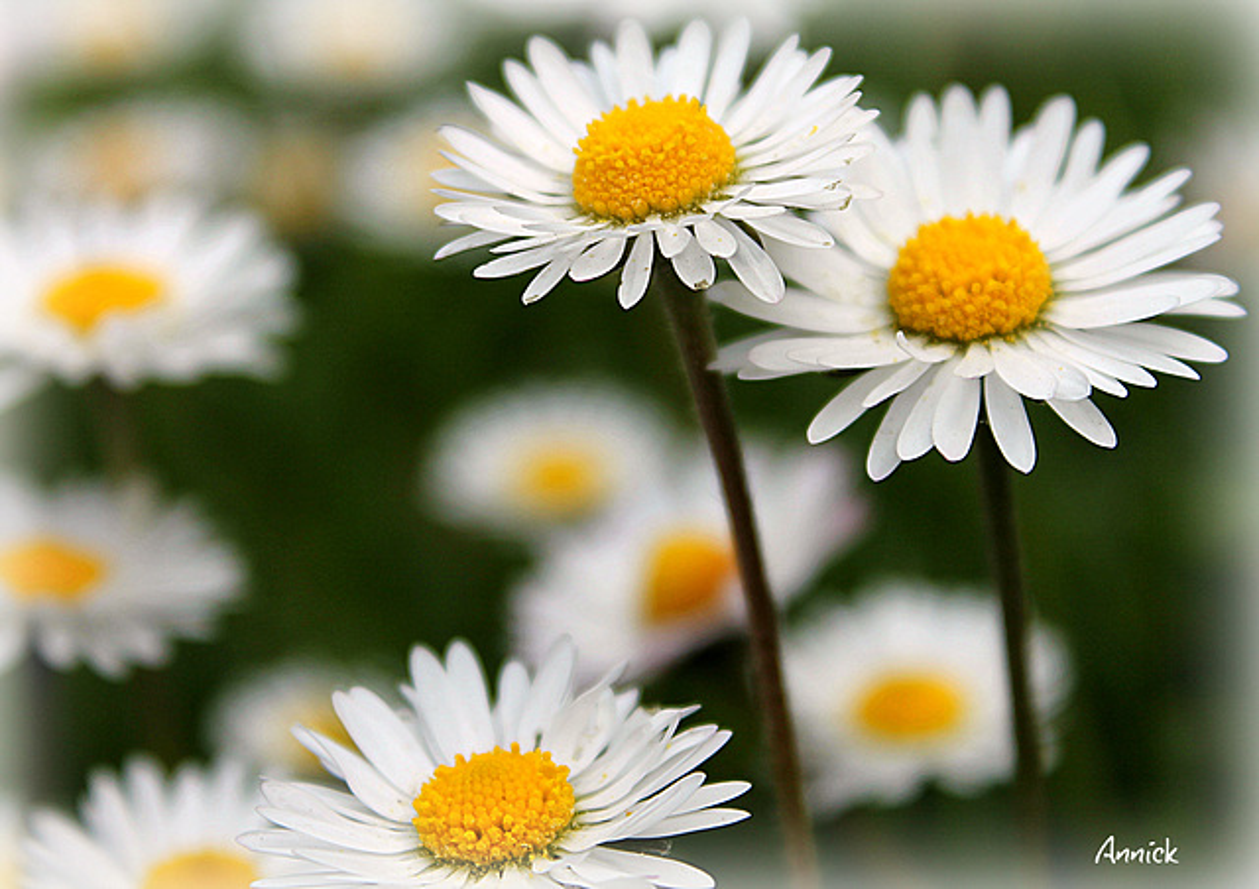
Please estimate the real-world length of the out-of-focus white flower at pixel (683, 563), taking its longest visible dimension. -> 1 in
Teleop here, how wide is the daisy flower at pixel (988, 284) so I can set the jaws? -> 1 in
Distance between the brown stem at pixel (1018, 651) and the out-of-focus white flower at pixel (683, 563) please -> 2 in
